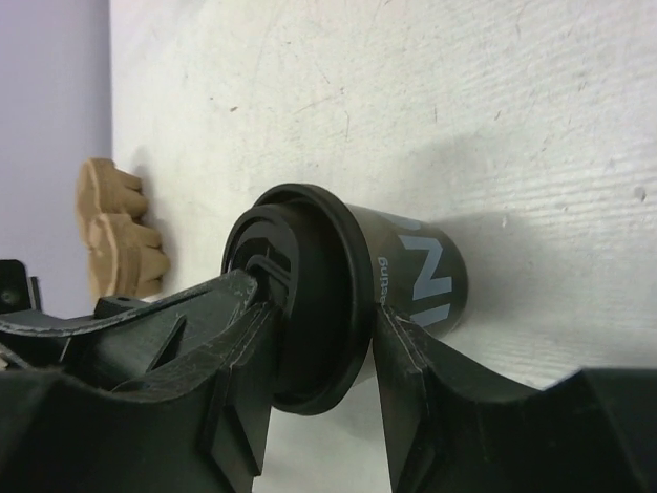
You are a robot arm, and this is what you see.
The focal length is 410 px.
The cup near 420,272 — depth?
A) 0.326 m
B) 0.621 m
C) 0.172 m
C)
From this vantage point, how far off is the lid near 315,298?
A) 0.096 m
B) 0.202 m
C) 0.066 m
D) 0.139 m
D)
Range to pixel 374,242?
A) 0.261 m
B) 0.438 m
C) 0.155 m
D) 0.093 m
C)
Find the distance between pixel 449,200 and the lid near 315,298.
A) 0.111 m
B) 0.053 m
A)
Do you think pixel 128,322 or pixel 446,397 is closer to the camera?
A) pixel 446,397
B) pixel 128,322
A)
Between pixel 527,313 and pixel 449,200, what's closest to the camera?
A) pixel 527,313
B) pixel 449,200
A)
